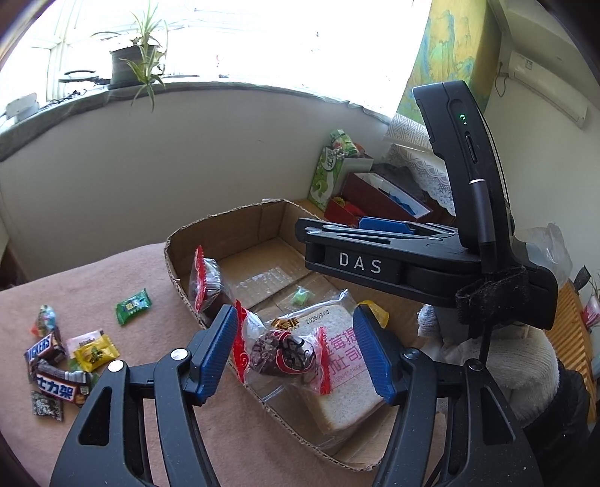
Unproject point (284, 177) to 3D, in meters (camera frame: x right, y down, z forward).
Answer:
(-0.041, -0.262, 0.820)

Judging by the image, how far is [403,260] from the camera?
0.263 ft

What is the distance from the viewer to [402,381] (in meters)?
0.063

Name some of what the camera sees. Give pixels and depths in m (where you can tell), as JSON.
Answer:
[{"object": "yellow packet", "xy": [96, 352]}, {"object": "red-edged snack bag", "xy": [279, 350], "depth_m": 0.133}, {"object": "pink cloth", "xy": [98, 277], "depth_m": 0.203}, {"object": "green candy", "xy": [133, 301], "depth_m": 0.196}]

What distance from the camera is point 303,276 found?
27.9 cm

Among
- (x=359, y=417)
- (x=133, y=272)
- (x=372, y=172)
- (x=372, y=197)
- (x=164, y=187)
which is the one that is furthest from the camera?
(x=372, y=172)

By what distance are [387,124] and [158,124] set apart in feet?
3.054

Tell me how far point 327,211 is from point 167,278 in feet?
2.313

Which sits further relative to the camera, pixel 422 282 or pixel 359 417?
pixel 359 417

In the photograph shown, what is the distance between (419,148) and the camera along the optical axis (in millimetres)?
1101

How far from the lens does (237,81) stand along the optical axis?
49.4 cm

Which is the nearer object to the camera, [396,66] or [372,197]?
[372,197]

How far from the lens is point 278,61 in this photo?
109.0 centimetres

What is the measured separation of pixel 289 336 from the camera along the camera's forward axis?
0.472 feet

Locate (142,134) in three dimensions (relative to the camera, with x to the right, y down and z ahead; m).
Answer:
(-0.389, -0.292, 0.439)

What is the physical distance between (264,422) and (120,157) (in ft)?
2.096

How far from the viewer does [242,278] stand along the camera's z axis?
0.839 ft

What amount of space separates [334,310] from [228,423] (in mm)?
135
